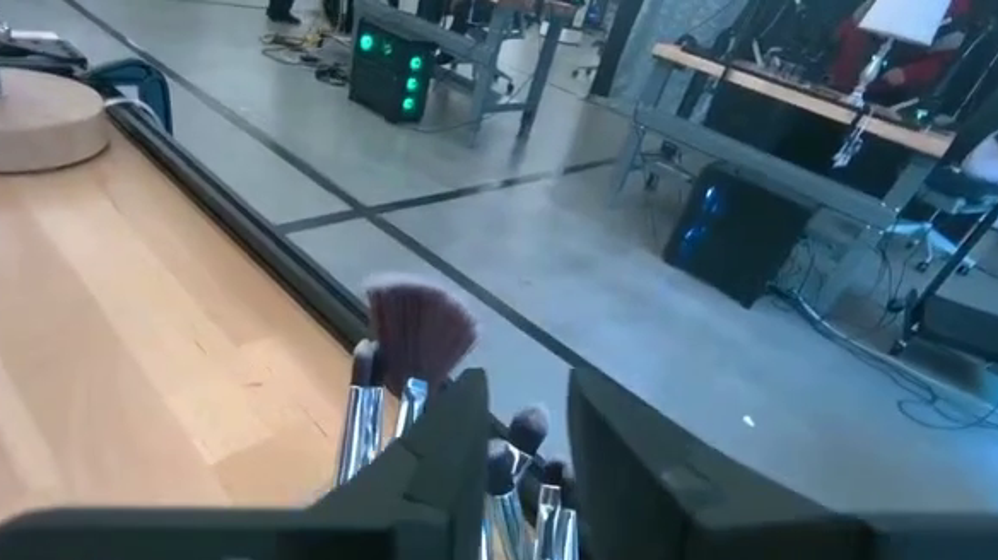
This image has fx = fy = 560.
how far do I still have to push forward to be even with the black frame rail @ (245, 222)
29.4 centimeters.
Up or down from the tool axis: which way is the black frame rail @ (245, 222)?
Down.
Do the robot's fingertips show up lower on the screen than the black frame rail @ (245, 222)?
Yes.
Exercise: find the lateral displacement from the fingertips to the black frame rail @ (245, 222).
Left by 16.6 centimeters.
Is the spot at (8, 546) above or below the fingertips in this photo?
Below.
